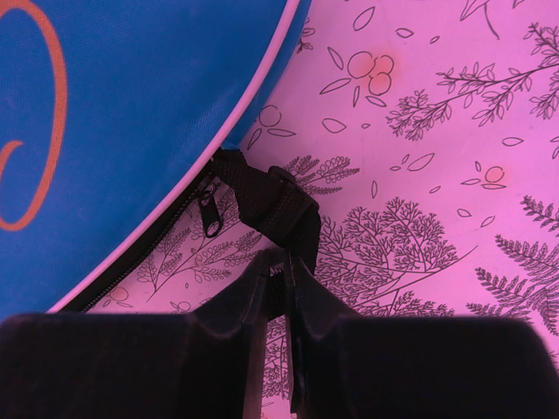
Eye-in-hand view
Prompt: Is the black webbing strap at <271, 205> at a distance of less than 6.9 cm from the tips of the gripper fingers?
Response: yep

